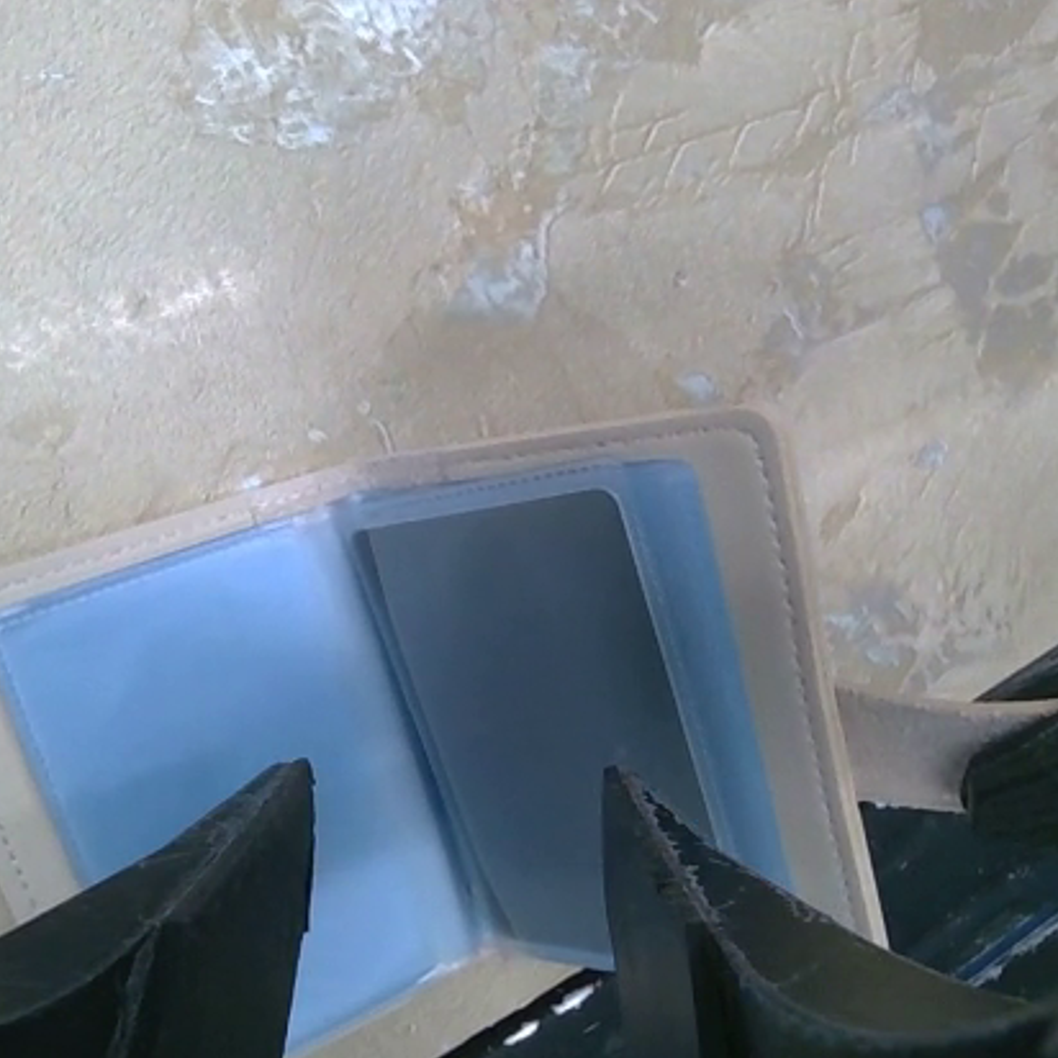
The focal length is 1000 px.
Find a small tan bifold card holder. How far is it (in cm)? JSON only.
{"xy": [468, 627], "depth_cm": 16.6}
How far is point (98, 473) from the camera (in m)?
0.16
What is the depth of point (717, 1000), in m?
0.07
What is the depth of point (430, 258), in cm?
18.1
